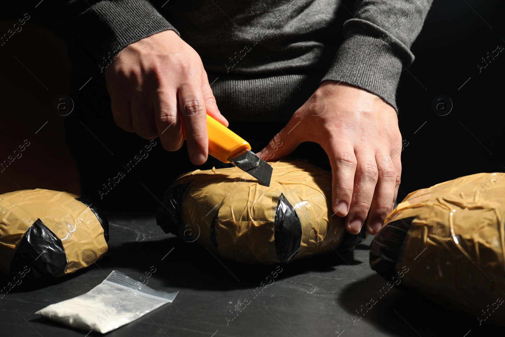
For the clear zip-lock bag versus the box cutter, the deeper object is the box cutter.
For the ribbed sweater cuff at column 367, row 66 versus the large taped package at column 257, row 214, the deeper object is the ribbed sweater cuff.
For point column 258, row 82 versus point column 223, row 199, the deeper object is point column 258, row 82.
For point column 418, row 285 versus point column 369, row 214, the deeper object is point column 369, row 214.
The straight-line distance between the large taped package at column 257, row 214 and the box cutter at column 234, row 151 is 3.4 inches.
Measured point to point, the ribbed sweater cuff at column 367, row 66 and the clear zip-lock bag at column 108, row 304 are 18.2 inches apart.
